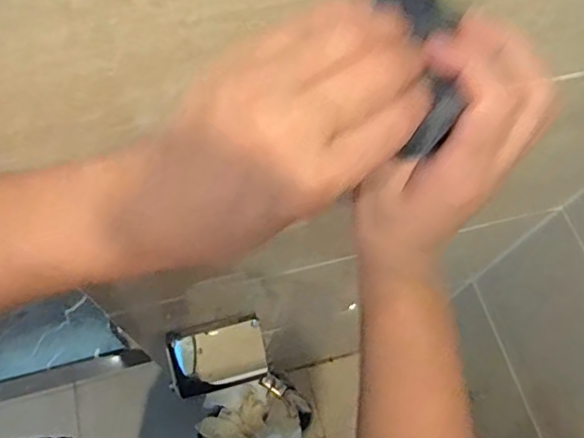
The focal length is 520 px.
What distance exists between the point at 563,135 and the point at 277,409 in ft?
2.786

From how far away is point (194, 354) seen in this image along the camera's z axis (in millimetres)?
707

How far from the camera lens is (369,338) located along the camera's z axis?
0.988 ft

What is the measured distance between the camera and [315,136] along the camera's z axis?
19.2 cm

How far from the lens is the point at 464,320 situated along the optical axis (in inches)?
43.48

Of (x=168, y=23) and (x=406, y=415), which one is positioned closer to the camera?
(x=168, y=23)

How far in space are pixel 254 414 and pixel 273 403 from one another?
4.8 cm

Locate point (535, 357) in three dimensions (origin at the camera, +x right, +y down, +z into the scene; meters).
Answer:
(0.373, 0.212, 0.804)

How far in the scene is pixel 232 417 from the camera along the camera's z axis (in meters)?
1.078

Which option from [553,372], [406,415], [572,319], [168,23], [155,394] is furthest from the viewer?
[155,394]

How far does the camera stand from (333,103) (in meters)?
0.192

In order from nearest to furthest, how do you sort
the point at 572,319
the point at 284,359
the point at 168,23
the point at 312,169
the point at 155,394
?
1. the point at 312,169
2. the point at 168,23
3. the point at 572,319
4. the point at 284,359
5. the point at 155,394

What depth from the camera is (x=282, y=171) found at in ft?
0.633

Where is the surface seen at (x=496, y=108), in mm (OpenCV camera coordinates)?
(89, -48, 228)

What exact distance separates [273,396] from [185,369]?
46.6cm

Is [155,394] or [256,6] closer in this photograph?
[256,6]

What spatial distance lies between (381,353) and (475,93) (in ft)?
0.491

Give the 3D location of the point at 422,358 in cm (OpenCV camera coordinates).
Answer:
(7.0, 7.5, 28.0)

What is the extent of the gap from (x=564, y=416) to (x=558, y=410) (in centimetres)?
1.2

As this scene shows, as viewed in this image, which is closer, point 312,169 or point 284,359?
point 312,169

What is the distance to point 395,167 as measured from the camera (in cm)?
26.4

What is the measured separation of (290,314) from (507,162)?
3.126 feet

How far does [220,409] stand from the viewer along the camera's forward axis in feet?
3.569
